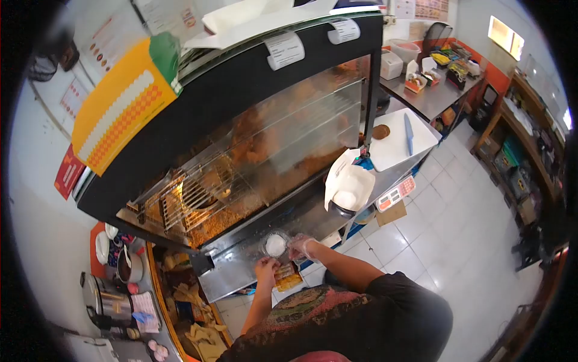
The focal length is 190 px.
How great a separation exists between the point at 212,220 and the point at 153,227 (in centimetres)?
25.5

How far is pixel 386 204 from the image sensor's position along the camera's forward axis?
100.1 centimetres

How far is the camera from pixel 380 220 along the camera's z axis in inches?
47.56

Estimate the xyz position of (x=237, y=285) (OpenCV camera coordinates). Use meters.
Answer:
(-0.248, 0.477, 0.685)

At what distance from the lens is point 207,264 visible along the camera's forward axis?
725mm

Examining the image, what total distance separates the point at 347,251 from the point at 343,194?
0.88 metres

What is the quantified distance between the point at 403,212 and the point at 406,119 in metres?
0.69

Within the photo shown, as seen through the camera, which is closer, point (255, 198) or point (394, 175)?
point (255, 198)

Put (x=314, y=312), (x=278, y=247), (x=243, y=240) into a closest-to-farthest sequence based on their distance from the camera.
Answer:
(x=314, y=312) → (x=278, y=247) → (x=243, y=240)

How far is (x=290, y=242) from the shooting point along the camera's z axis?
0.67m

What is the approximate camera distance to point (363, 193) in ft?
2.45

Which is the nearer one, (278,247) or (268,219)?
(278,247)

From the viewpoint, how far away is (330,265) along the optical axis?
522mm

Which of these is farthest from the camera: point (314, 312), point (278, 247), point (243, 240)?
point (243, 240)

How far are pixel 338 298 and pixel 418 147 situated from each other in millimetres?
837

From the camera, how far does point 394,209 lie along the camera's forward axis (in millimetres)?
1220

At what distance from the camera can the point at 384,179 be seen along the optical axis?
31.14 inches

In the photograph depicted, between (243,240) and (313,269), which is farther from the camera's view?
(313,269)

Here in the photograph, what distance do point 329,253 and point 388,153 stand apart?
555 millimetres

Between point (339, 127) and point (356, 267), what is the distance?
1.697 feet

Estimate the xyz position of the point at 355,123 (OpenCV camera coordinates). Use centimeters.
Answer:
(24.5, -20.8, 68.3)

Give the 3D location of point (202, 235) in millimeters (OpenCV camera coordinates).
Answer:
(-375, 243, 670)

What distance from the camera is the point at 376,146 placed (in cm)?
83.4
